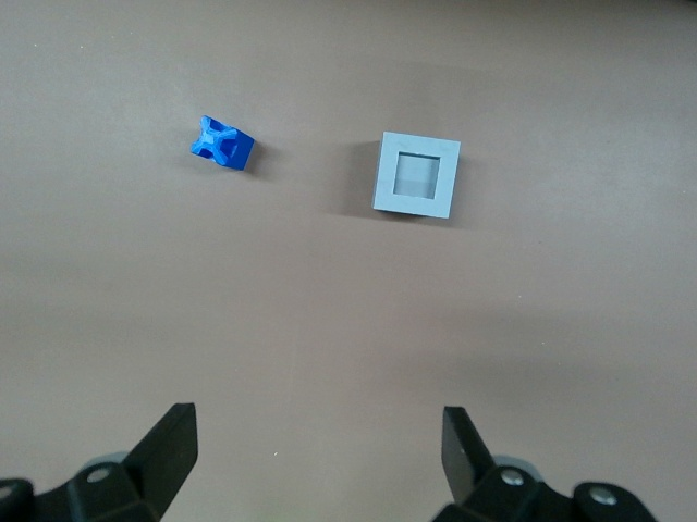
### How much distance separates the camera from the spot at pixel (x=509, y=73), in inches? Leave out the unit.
21.6

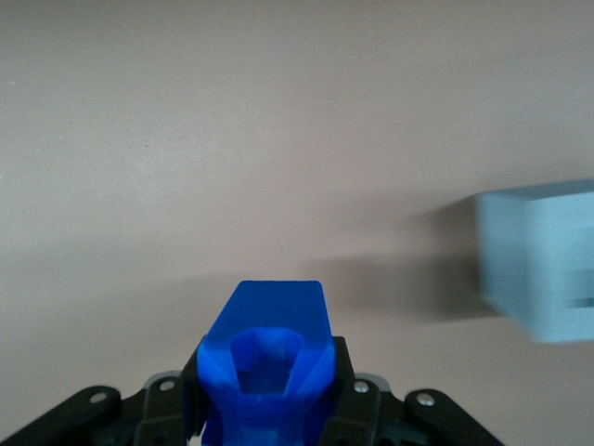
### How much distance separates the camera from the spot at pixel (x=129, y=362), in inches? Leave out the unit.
12.5

